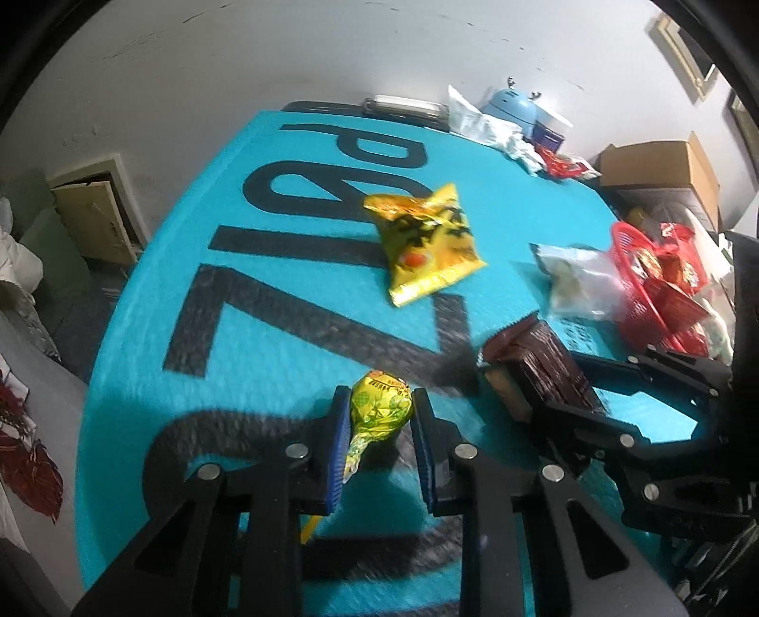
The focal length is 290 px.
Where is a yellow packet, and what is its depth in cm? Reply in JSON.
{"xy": [428, 240], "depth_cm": 16.3}
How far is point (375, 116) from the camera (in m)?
0.349
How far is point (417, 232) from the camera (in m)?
0.161
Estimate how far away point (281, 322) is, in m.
0.152
